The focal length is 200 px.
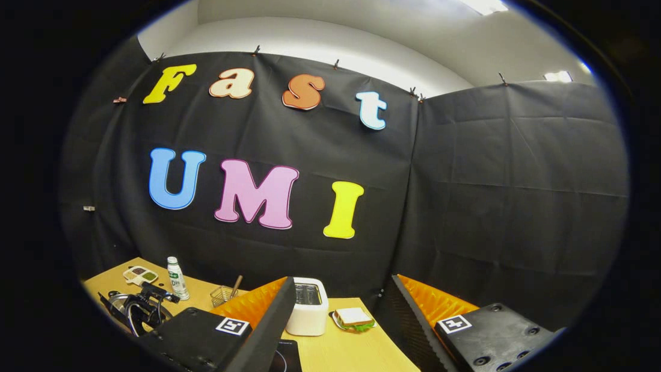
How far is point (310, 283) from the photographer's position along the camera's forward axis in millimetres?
564

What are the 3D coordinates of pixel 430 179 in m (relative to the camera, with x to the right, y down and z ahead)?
(0.561, -0.048, 0.990)

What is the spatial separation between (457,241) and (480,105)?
0.879m

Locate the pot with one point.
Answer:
(115, 301)

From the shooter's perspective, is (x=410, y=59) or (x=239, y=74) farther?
(x=410, y=59)

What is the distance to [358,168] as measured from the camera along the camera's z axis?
3.309 ft

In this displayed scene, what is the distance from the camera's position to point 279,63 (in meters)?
0.931

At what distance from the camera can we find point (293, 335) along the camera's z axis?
1.325 feet

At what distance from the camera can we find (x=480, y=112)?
0.778 m

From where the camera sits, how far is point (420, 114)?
47.28 inches

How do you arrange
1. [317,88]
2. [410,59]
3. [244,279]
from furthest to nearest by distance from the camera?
[410,59], [317,88], [244,279]

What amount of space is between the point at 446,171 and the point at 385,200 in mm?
387

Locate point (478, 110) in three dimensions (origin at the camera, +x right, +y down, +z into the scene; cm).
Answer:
(83.8, -50.8, 79.1)

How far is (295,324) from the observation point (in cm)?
40.5

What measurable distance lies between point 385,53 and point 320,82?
1030mm

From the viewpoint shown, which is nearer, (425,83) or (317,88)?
(317,88)

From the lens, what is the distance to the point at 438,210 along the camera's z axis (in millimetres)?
885

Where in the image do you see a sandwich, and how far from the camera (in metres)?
[352,318], 0.483 metres

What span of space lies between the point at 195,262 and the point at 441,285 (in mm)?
1225
